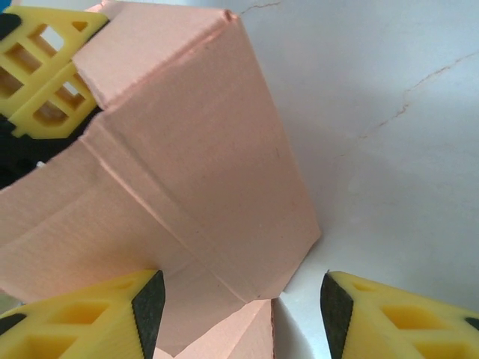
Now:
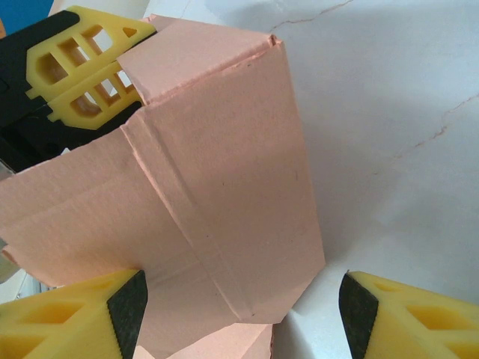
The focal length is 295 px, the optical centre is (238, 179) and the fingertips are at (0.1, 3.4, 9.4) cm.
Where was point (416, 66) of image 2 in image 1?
[378, 47]
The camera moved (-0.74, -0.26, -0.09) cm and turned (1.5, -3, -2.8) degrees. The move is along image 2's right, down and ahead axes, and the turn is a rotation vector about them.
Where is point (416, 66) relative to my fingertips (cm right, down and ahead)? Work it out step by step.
Match in image 1: (378, 47)
Lens distortion: small
With the camera's turn undone = (378, 47) rotated by (-1.5, 3, 2.8) degrees = (402, 60)
Shift in x = 402 - 416 = -14 px
Pixels from centre = 402 - 238 = 164 px
Depth = (focal length × move right - pixels from centre × move ahead) / shift = (295 × (-0.74) - 164 × (-0.09)) / (-14) = (-218.3 - (-14.76)) / (-14) = -203.54 / (-14) = 14.5 cm
Right of the camera ≈ 8.9 cm
Down from the camera ≈ -5.6 cm
Offset = (right, down, depth) - fingertips = (8.9, -5.6, 14.5) - (0.1, 3.4, 9.4) = (8.8, -9.0, 5.1) cm
Between the fingers? no
